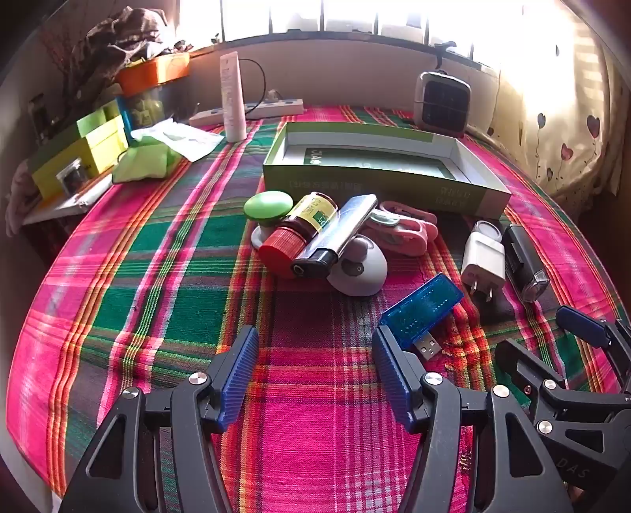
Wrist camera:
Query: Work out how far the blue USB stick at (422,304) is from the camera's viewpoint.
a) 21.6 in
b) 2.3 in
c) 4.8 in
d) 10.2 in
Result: c) 4.8 in
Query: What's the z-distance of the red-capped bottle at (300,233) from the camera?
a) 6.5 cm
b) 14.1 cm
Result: b) 14.1 cm
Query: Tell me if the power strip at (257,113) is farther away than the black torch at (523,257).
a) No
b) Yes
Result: b) Yes
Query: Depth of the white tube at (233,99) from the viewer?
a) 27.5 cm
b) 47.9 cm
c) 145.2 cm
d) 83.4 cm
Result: a) 27.5 cm
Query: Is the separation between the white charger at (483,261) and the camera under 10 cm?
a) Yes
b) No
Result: b) No
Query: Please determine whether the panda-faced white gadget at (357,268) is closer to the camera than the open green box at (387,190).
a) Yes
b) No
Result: a) Yes
